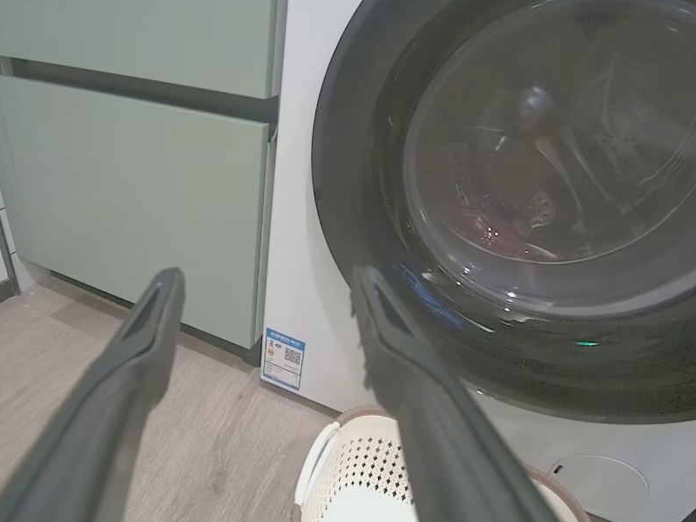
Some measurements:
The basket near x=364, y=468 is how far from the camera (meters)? 0.617 meters
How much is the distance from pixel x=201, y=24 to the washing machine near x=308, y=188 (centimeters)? 23.2 centimeters
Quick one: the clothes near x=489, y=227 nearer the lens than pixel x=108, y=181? Yes
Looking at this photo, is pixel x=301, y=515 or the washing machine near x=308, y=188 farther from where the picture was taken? The washing machine near x=308, y=188
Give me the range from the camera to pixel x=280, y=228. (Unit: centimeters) 56.8 centimeters
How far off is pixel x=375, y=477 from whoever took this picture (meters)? 0.621 meters
